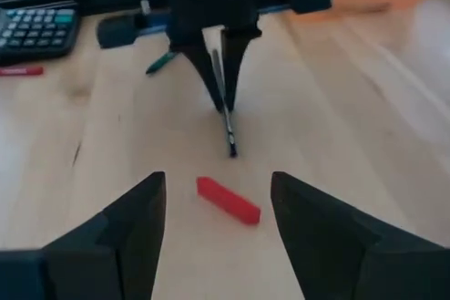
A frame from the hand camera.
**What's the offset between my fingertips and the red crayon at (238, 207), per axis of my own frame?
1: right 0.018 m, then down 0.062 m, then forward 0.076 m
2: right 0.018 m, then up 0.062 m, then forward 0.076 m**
1: right 0.018 m, then down 0.062 m, then forward 0.076 m

